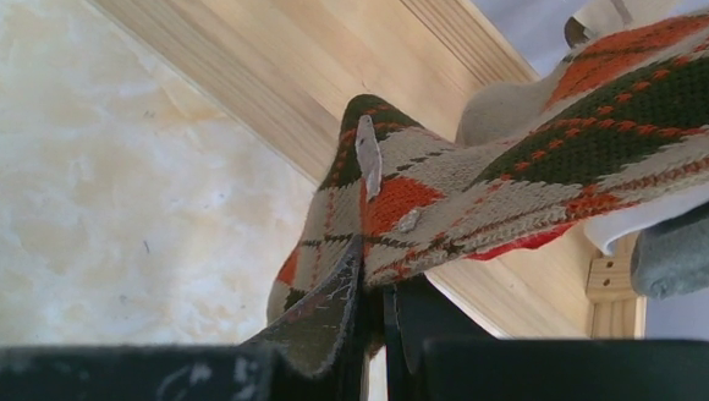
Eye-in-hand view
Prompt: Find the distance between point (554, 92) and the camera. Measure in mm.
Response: 129 mm

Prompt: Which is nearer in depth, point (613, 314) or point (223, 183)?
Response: Point (223, 183)

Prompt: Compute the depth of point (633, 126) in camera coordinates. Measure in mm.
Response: 82 mm

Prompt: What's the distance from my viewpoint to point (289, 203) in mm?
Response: 373 mm

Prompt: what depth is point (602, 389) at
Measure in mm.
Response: 32 mm

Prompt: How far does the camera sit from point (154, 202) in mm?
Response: 321 mm

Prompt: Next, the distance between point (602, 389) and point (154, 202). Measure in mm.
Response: 318 mm

